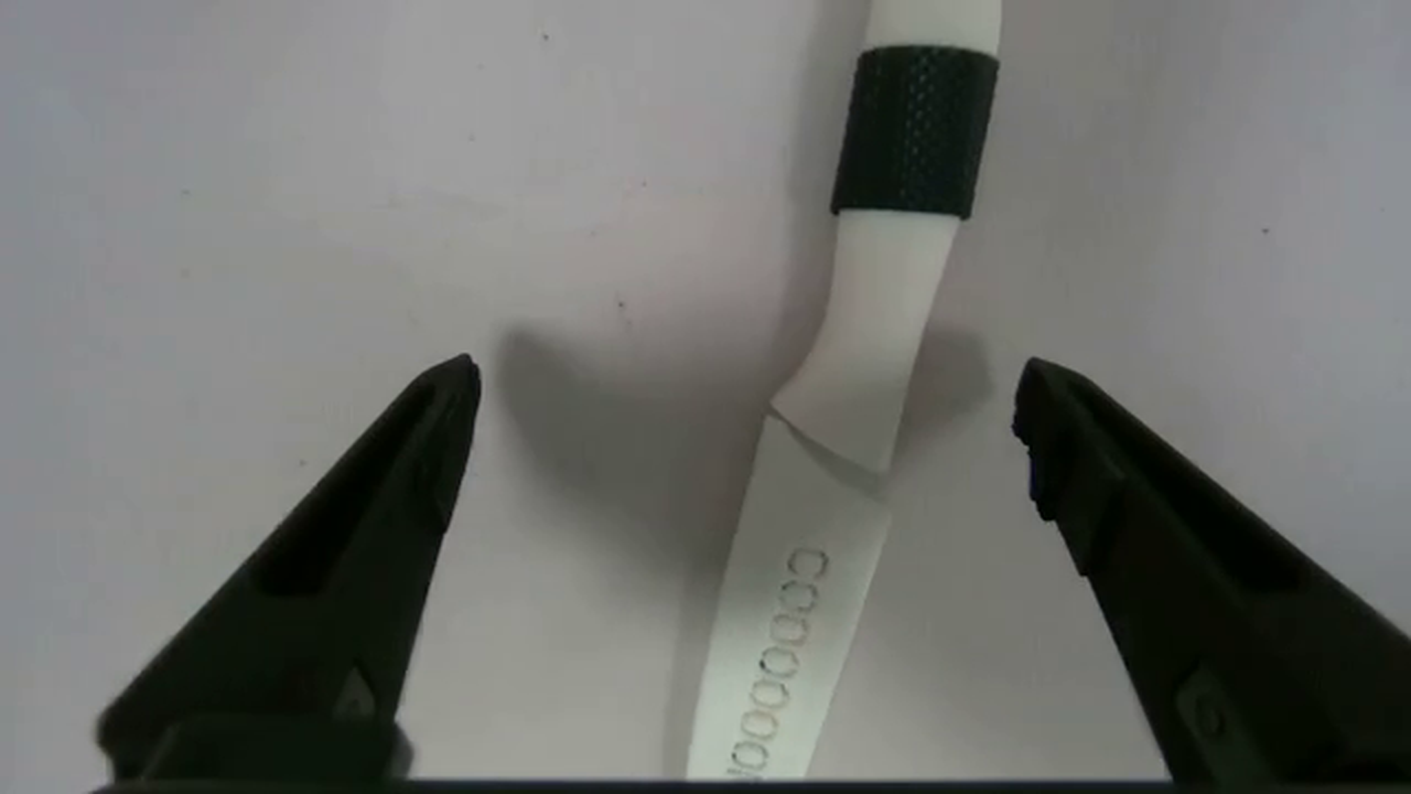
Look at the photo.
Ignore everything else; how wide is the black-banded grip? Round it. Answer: About 2 cm.
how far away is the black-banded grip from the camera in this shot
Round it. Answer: About 11 cm.
